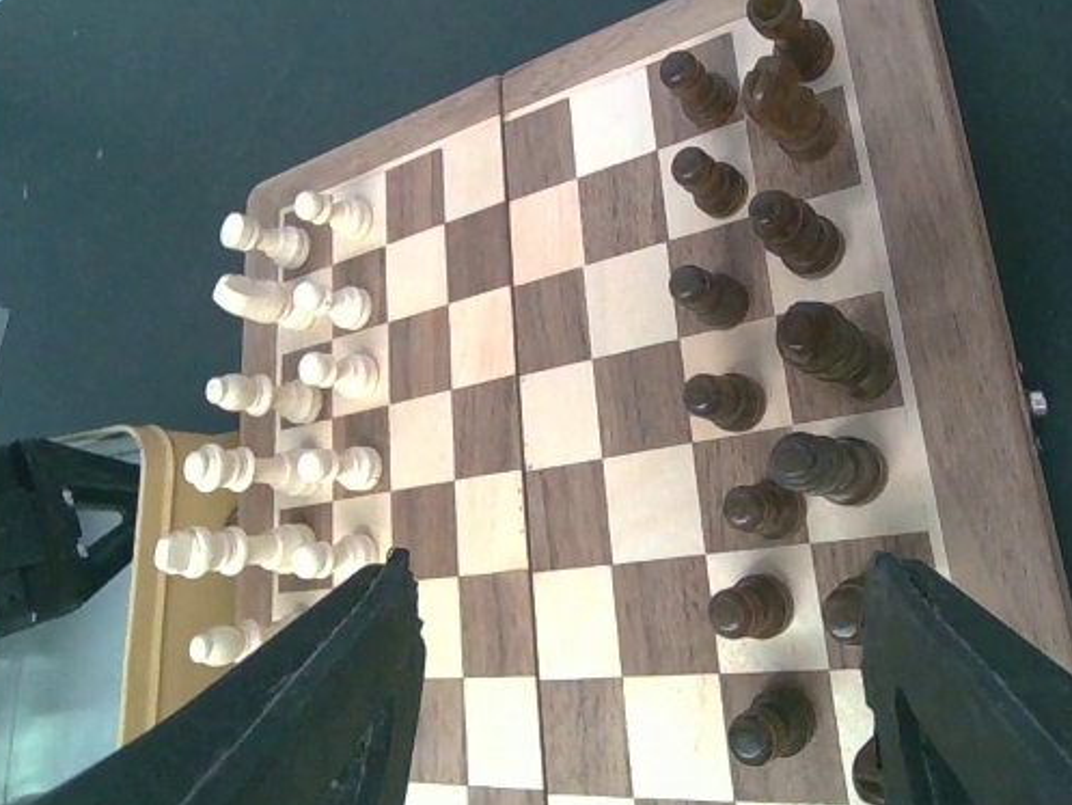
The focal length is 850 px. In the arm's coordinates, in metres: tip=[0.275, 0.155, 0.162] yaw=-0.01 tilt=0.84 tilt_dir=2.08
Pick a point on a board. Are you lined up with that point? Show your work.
Board: at (551, 488)
Where the gripper would land, going straight down: (919, 564)
Offset right in the image ≈ -0.102 m
Offset up in the image ≈ 0.022 m
Image right, in the arm's axes = (cos(yaw), sin(yaw)) = (cos(-0.01), sin(-0.01)) = (1.000, -0.010)
Image up, in the arm's axes = (-sin(yaw), cos(yaw)) = (0.010, 1.000)
Move = offset right · image right + offset up · image up = -0.102 · (1.000, -0.010) + 0.022 · (0.010, 1.000) = (-0.102, 0.023) m
New position = tip + move = (0.275, 0.155) + (-0.102, 0.023) = (0.173, 0.178) m
Distance to move = √((-0.102)² + 0.023²) = 0.105 m
Lined up (within 0.02 m)? 0.105 ≥ 0.02, so no
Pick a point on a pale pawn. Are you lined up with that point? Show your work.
Pale pawn: at (244, 234)
Where the gripper would land, going straight down: (919, 564)
Offset right in the image ≈ -0.225 m
Offset up in the image ≈ 0.118 m
Image right, in the arm's axes = (cos(yaw), sin(yaw)) = (cos(-0.01), sin(-0.01)) = (1.000, -0.010)
Image up, in the arm's axes = (-sin(yaw), cos(yaw)) = (0.010, 1.000)
Move = offset right · image right + offset up · image up = -0.225 · (1.000, -0.010) + 0.118 · (0.010, 1.000) = (-0.224, 0.120) m
New position = tip + move = (0.275, 0.155) + (-0.224, 0.120) = (0.051, 0.275) m
Distance to move = √((-0.224)² + 0.120²) = 0.254 m
Lined up (within 0.02 m)? 0.254 ≥ 0.02, so no
